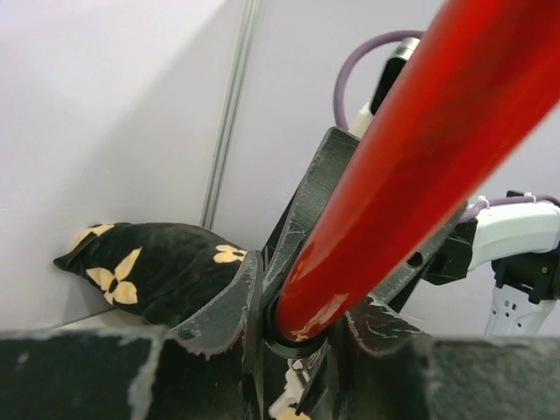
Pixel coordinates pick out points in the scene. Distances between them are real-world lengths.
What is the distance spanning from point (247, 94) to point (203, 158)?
0.694 feet

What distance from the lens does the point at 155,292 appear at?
698 mm

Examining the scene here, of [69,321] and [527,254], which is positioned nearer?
[527,254]

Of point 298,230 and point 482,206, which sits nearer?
point 298,230

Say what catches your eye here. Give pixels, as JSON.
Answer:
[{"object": "red cable", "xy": [417, 157]}]

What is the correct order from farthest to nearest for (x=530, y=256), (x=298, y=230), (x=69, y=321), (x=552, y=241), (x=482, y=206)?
1. (x=69, y=321)
2. (x=530, y=256)
3. (x=552, y=241)
4. (x=482, y=206)
5. (x=298, y=230)

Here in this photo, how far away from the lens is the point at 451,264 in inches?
11.96

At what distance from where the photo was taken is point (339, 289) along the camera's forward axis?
0.261 feet

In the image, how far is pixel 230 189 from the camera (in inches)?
42.67

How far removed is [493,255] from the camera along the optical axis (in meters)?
0.373

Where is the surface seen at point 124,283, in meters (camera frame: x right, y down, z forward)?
(-0.297, 0.141, 0.744)

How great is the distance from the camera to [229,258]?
0.745 m

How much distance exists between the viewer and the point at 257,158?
1037mm

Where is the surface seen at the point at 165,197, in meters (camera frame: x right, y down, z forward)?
(-0.285, -0.032, 0.969)

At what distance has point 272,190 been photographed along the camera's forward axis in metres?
1.020

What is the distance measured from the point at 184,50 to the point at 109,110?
0.238 meters

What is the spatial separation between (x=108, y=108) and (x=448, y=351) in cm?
84.6

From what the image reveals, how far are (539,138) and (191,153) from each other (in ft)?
2.623
